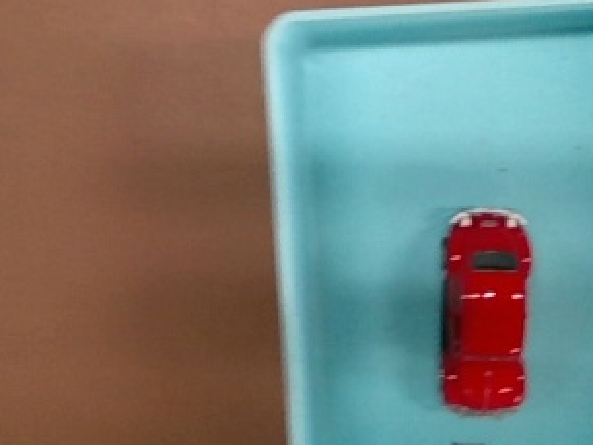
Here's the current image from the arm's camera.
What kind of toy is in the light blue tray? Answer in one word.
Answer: Car
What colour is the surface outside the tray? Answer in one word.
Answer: Brown
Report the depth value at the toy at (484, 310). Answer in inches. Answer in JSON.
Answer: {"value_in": 16}
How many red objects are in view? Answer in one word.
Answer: One
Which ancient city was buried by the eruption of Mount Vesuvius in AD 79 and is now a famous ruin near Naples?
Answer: The ancient city was Pompeii.
